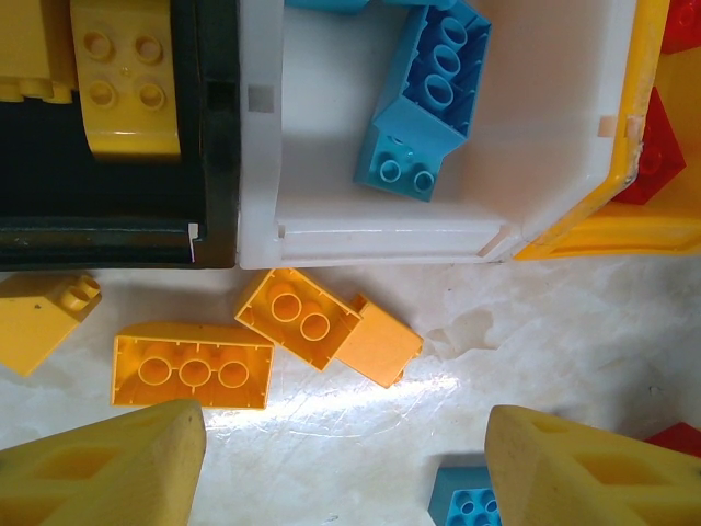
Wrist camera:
**Question:** For an arm entering from the left edge of the camera's view, which of the blue brick at pixel 392,167 or the red lego at pixel 661,161 is first in line?
**Answer:** The blue brick.

**Question:** Which object has less sideways clearance from the picture's left border, the blue brick at pixel 392,167 or the red lego at pixel 661,161?
**Answer:** The blue brick.

